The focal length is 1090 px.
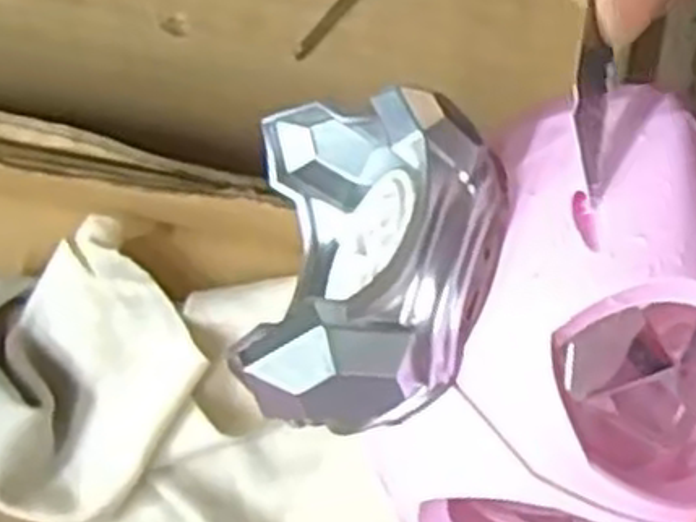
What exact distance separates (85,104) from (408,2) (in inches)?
4.20

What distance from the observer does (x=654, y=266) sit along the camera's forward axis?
0.567ft

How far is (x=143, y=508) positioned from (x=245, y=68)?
137 millimetres

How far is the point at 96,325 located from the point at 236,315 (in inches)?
1.50

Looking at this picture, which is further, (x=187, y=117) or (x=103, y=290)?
(x=187, y=117)

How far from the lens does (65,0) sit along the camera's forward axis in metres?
0.367

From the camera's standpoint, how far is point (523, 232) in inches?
7.28

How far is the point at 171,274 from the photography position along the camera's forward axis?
1.128 ft

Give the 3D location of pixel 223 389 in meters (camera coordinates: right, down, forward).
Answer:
(-0.034, 0.036, 0.321)

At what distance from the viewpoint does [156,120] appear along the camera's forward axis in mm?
359

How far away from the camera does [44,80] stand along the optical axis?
0.363 metres

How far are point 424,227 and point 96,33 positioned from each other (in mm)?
213

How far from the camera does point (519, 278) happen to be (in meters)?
0.181

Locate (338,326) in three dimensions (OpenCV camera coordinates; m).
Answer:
(-0.001, 0.010, 0.174)

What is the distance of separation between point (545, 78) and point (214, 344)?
131 millimetres

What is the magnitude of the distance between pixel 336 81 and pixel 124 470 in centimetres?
13.3

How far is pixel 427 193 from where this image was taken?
0.603 feet

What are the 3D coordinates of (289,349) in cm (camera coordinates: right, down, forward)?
(-0.8, 1.4, 17.2)

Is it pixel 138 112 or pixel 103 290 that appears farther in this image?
pixel 138 112

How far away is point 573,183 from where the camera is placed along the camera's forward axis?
0.600 ft
